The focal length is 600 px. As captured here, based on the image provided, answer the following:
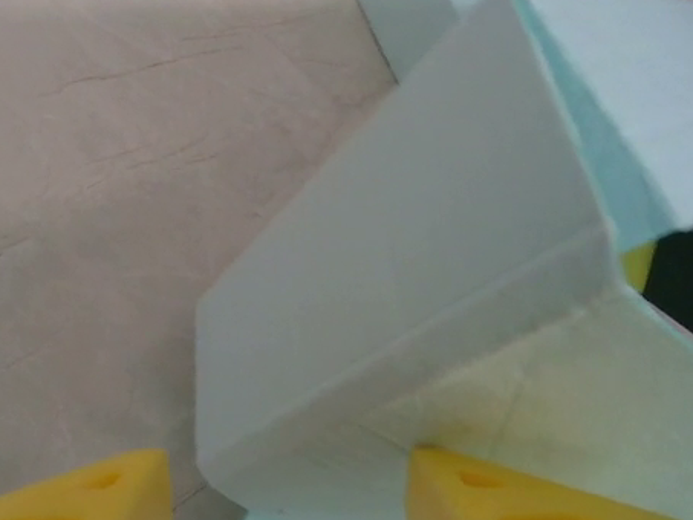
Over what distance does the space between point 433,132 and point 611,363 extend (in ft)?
0.132

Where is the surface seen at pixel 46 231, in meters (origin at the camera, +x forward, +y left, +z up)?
(0.156, 0.082, 0.008)

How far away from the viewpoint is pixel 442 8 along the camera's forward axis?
21.7 cm

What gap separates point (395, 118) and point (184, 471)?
0.354ft

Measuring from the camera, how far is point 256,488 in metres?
0.113

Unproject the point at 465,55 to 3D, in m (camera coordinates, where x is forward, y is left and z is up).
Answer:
(0.090, -0.017, 0.030)

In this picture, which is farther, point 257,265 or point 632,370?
point 257,265

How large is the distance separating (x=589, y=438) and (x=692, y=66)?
59 mm

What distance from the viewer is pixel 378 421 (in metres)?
0.090

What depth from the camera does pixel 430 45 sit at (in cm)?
22.6

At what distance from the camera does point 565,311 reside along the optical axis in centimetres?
7.1

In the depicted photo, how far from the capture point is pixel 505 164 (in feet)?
0.256

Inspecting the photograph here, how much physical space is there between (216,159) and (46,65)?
5.8 centimetres

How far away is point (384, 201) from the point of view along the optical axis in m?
0.096

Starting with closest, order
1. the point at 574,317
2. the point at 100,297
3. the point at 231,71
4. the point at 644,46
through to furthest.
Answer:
the point at 574,317 → the point at 644,46 → the point at 100,297 → the point at 231,71

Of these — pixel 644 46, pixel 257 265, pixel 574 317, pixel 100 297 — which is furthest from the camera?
pixel 100 297

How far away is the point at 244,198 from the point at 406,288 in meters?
0.117

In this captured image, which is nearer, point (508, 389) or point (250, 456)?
point (508, 389)

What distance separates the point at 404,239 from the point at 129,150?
0.390 ft

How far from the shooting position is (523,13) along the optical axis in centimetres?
8.2

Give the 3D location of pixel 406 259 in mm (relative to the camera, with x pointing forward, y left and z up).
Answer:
(87, -8, 0)

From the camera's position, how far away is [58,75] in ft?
0.567
